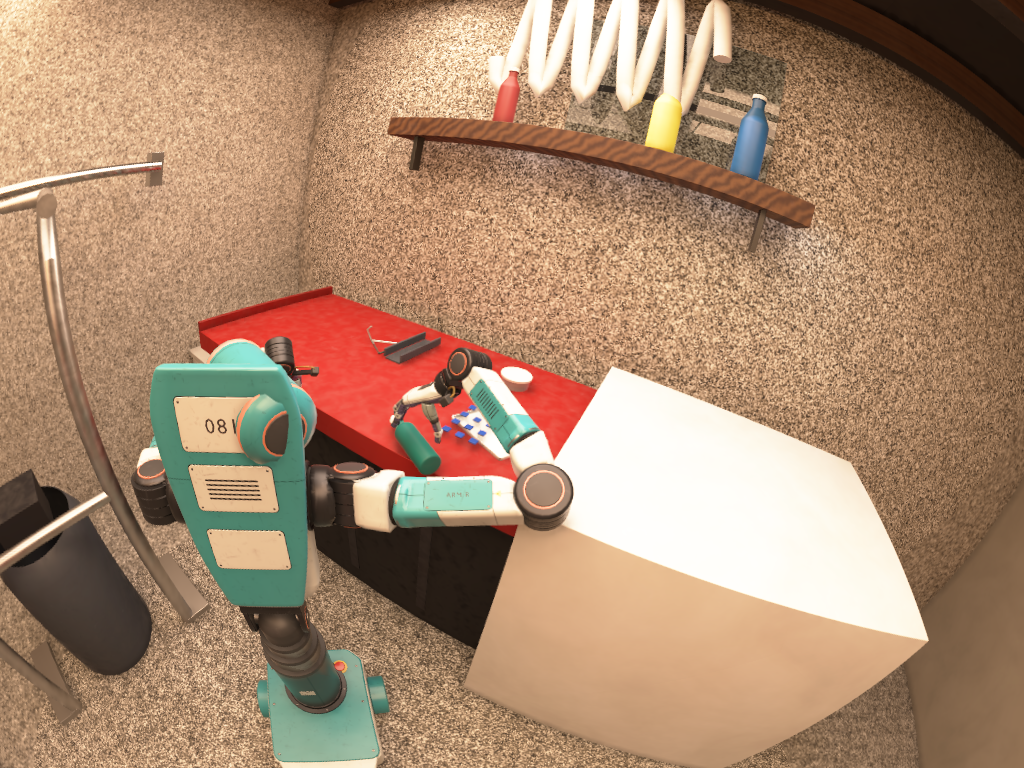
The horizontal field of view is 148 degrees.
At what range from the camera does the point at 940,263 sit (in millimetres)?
854

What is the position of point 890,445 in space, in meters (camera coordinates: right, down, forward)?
(1.663, 0.270, 1.169)

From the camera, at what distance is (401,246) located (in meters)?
1.843

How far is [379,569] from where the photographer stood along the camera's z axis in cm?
133.9

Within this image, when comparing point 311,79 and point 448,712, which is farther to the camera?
point 311,79

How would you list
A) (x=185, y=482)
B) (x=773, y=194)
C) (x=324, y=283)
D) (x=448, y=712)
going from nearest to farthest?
(x=185, y=482) < (x=773, y=194) < (x=448, y=712) < (x=324, y=283)

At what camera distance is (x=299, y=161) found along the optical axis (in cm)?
185.3

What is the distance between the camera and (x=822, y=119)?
915 mm

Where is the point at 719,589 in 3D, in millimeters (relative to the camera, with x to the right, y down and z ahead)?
(377, 373, 587)

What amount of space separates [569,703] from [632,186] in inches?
70.34

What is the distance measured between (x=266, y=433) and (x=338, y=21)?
252.5cm

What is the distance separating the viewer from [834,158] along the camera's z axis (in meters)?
0.954

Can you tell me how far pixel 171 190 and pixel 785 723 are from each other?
308.5cm

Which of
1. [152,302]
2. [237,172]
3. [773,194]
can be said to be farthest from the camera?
[237,172]

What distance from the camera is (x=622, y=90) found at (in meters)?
1.054

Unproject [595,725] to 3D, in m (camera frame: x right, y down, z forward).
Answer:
(0.269, 1.102, 0.930)

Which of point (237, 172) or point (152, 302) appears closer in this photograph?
point (152, 302)

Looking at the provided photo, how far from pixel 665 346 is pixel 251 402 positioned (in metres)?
1.433

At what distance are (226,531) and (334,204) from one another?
196.6 cm

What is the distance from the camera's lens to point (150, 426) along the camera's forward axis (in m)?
1.517

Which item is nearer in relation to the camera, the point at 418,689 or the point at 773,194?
the point at 773,194

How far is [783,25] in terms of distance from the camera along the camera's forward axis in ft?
2.657

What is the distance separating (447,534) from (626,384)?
74.7 centimetres
